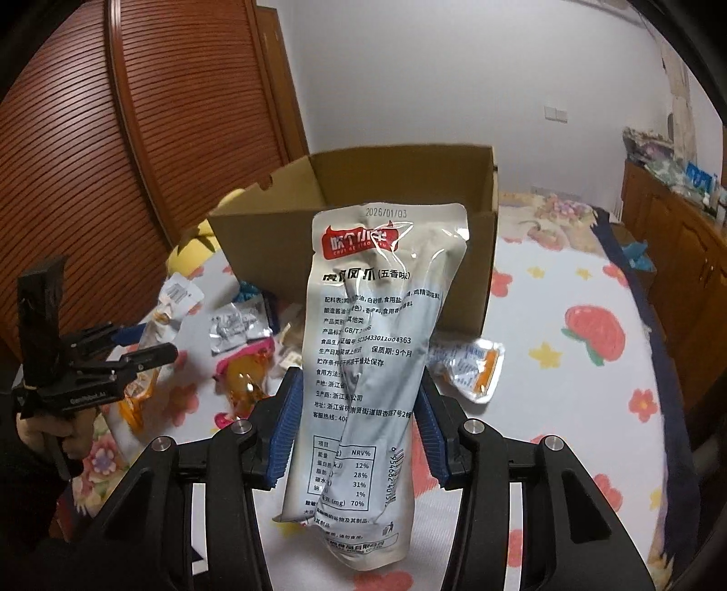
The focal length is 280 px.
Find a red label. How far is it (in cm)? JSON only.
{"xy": [339, 242], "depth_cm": 10.8}
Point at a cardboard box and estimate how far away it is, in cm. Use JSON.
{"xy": [261, 228], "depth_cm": 25.6}
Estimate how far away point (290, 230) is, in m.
0.242
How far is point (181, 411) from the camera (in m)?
0.229
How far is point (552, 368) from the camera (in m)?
0.194
